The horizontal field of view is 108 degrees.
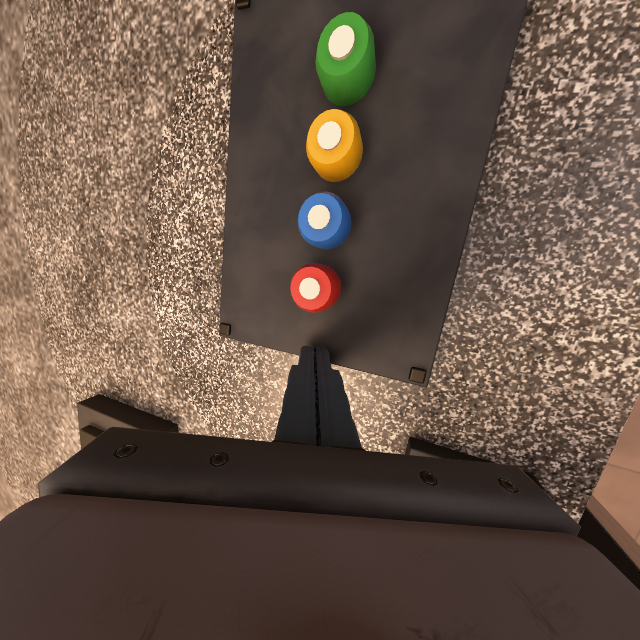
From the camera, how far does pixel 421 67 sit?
0.499 ft

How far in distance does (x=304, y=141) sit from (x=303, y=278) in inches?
4.26

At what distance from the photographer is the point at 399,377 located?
18.9 cm

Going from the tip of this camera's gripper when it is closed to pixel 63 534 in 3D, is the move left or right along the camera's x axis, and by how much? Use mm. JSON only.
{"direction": "left", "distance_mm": 40}

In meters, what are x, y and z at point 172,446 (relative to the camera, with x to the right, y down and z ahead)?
(-0.041, 0.035, 0.064)

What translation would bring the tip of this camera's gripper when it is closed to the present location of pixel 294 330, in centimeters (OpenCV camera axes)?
(-1.7, -2.5, 0.5)

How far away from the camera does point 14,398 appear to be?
0.42 m

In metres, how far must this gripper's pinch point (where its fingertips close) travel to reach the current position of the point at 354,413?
0.08

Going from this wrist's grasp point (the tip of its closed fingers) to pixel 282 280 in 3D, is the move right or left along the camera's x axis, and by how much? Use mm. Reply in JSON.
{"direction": "left", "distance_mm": 27}

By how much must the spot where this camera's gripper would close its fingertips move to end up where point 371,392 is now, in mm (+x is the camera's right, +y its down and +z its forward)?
(56, 35, 18)

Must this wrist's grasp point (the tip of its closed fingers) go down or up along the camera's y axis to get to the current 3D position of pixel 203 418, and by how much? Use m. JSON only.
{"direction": "down", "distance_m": 0.090}

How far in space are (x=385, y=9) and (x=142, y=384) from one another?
1.444ft

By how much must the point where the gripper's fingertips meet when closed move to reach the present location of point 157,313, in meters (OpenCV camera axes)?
(-0.195, -0.043, 0.082)

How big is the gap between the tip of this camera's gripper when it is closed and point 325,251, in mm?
93

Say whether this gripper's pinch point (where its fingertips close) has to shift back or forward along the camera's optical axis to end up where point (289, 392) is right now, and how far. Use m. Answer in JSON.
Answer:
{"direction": "back", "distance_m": 0.084}

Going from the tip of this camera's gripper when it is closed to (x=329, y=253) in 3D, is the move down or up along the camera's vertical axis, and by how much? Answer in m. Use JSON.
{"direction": "up", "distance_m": 0.089}

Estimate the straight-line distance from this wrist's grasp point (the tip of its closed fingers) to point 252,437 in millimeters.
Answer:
146

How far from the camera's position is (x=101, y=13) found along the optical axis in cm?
24.2

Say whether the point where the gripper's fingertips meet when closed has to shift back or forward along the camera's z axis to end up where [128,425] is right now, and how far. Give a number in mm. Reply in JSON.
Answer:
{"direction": "forward", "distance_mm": 91}

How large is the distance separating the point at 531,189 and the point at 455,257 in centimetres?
7.2
